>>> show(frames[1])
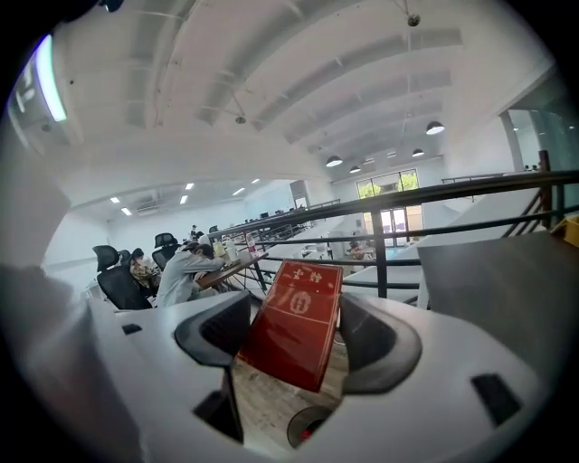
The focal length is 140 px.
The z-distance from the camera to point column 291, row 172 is 4.8 metres.
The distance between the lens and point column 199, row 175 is 2.5 metres.
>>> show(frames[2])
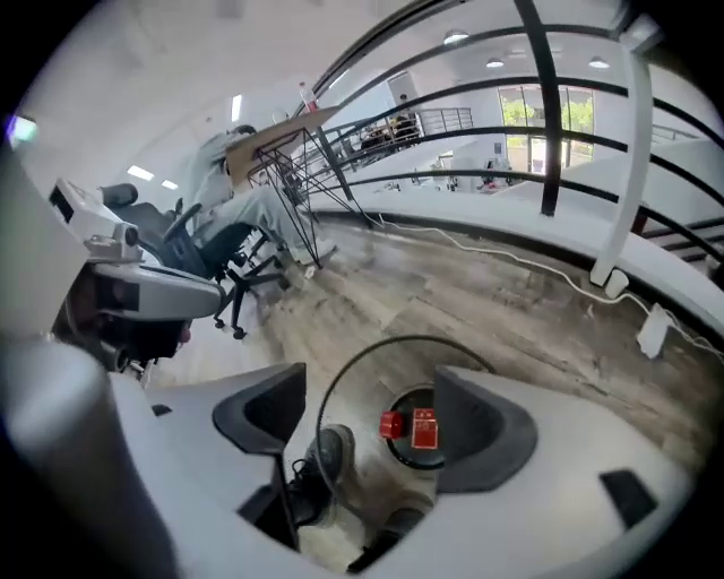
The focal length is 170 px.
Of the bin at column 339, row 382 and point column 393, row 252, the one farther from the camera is point column 393, row 252.
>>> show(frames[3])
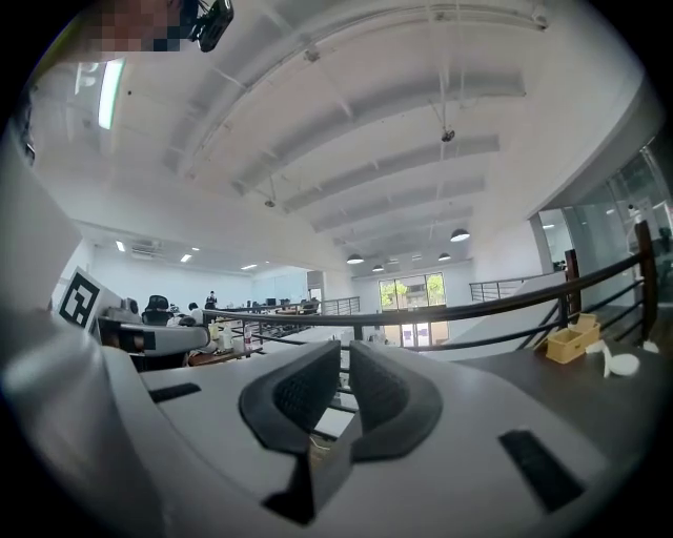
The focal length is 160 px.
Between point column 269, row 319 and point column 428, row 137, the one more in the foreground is point column 269, row 319.
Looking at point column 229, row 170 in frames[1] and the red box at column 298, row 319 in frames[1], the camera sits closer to the red box at column 298, row 319 in frames[1].
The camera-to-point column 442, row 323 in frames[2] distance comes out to 0.5 metres.
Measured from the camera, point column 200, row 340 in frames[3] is 1.0 metres away.
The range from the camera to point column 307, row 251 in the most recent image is 5.3 metres.
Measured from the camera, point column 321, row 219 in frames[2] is 1.7 metres away.
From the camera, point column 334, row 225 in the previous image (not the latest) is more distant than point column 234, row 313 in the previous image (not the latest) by 0.6 metres.
